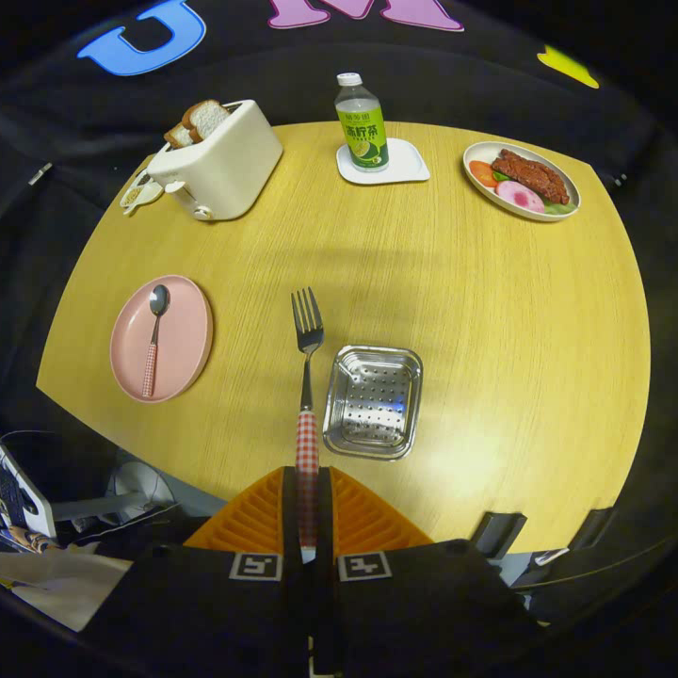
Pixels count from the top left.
Q1. If a scanner moves across this frame left to right, which of the green-labelled bottle at 362,124 or the cream toaster gets scanned earlier?
A1. The cream toaster.

Q2. Suppose the cream toaster was accidentally set down in the green-labelled bottle at 362,124's spot. To return it, should it go left or right in this view?
A2. Left.

